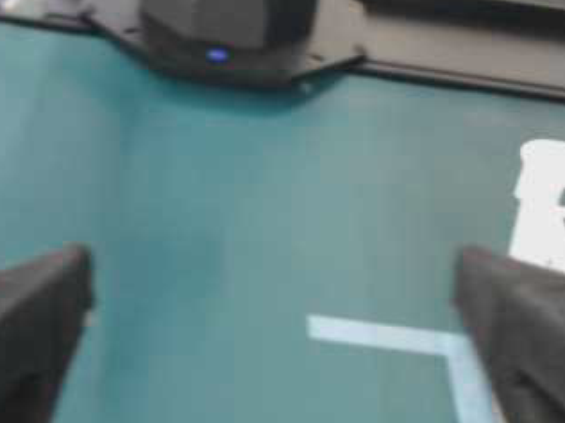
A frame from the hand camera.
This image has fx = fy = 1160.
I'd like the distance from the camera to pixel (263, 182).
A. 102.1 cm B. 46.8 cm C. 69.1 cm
C. 69.1 cm

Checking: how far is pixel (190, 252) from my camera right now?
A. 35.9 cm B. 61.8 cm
B. 61.8 cm

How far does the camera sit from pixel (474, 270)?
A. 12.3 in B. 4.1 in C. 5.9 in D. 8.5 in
C. 5.9 in

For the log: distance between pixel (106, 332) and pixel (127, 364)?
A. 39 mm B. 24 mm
B. 24 mm

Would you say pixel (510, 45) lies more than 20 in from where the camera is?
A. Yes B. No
A. Yes

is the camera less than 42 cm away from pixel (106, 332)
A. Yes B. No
B. No

